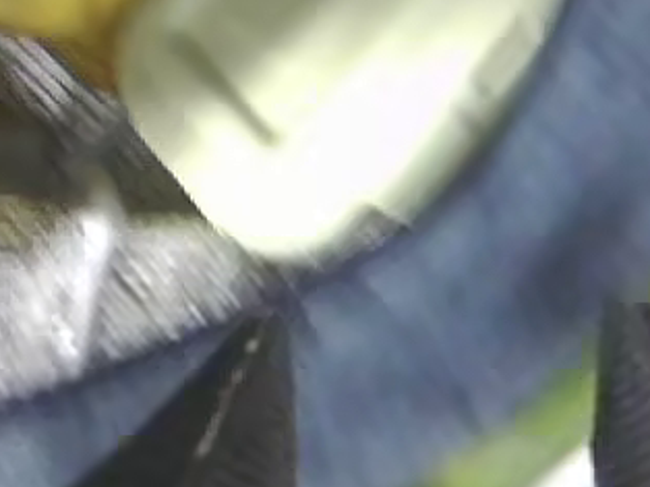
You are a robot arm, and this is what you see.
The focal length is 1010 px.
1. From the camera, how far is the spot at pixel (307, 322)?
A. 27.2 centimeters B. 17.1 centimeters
B
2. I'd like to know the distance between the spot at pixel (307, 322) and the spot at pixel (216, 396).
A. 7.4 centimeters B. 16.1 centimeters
A
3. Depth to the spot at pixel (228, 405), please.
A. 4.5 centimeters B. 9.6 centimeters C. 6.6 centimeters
B
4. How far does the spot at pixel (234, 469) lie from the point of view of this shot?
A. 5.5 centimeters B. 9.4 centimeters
B
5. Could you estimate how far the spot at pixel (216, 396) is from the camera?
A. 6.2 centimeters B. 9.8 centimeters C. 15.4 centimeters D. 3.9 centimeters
B
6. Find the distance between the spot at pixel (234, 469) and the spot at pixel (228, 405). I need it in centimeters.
0.6 centimeters
